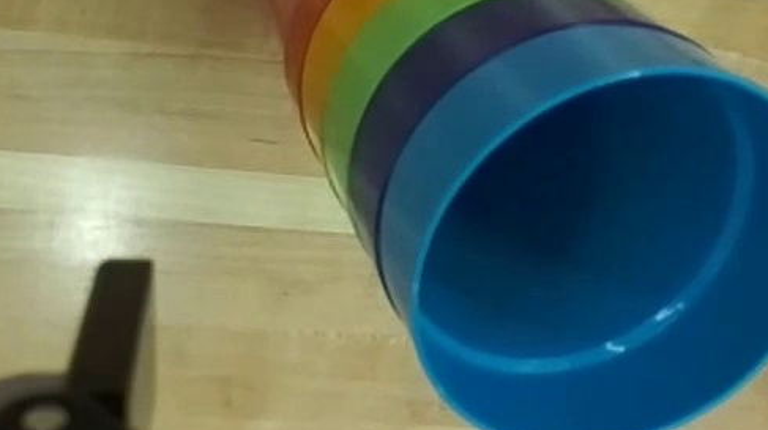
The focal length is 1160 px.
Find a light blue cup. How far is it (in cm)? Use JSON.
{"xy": [603, 219], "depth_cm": 29.4}
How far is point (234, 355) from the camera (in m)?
0.538
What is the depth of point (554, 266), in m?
0.293
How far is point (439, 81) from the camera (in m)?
0.244
